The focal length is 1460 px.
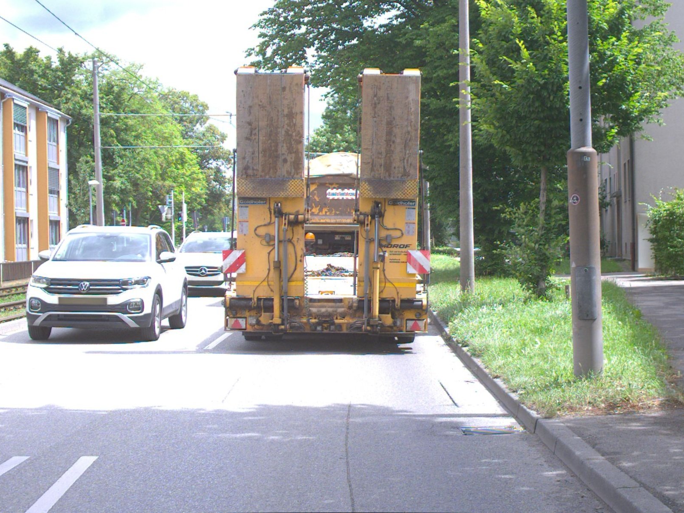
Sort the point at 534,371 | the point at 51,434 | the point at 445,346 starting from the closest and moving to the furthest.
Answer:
1. the point at 51,434
2. the point at 534,371
3. the point at 445,346

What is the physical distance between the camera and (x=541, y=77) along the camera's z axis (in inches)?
854

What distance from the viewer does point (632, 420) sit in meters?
10.9

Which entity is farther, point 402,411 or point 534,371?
point 534,371

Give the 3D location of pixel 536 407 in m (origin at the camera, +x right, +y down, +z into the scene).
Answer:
(1.56, 1.20, 11.79)

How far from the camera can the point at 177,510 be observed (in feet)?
26.4

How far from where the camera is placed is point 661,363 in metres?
13.6

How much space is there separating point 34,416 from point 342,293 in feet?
22.4

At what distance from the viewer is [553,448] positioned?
1041cm

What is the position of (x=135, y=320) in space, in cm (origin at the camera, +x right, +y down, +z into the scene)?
(-272, 84, 1931)

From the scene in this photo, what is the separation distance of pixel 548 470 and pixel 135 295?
1063cm

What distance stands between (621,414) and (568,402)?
54 cm

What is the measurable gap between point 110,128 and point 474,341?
57397mm

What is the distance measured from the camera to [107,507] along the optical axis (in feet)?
26.6

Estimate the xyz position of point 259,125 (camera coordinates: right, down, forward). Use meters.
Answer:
(-0.99, -1.56, 17.46)

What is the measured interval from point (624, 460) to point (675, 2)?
30.0 m

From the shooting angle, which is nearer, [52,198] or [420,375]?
[420,375]

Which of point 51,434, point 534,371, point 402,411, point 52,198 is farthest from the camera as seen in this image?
point 52,198

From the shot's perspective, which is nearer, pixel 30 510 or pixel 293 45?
pixel 30 510

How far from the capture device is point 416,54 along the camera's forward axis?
1533 inches

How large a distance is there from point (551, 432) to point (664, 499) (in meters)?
2.95

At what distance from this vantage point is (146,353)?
17879mm

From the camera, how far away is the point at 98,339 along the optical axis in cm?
2013
